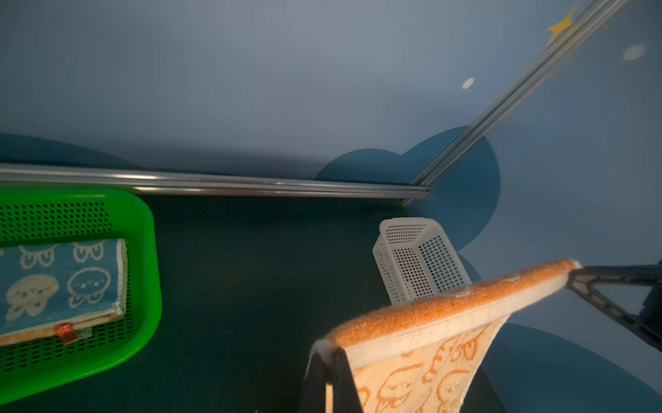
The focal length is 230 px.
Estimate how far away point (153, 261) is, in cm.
36.6
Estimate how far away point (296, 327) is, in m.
0.494
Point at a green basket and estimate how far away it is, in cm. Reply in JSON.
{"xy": [147, 250], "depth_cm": 36.9}
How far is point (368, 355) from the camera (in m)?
0.104
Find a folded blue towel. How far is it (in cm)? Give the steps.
Pixel: (61, 282)
Endpoints: (59, 243), (65, 322)
Span in pixels = sqrt((65 - 59)**2 + (322 - 243)**2) = 79 px
Physical span ~ 11.6 cm
Depth = focal length * physical span / span in pixels = 230 * 11.6 / 79 = 33.8 cm
